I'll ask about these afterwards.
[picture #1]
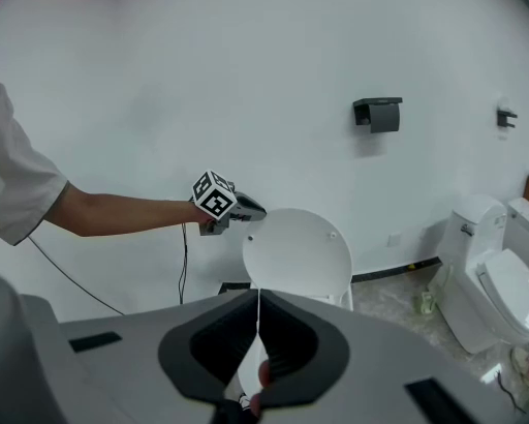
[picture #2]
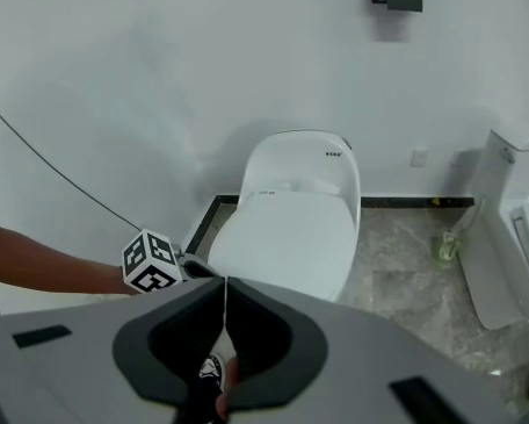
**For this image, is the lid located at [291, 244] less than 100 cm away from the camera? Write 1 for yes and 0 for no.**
1

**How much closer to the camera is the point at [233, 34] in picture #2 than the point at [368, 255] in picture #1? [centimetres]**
37.5 cm

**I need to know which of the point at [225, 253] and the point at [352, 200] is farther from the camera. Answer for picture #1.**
the point at [225, 253]

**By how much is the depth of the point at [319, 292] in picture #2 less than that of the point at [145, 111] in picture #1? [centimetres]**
18.8 cm

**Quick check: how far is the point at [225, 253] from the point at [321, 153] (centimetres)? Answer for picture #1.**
83.0 cm

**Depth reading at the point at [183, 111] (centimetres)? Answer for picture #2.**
78.2 cm

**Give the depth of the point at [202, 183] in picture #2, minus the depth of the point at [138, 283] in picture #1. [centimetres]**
57.0 cm

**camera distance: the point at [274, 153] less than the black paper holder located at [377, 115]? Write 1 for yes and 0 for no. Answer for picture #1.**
0

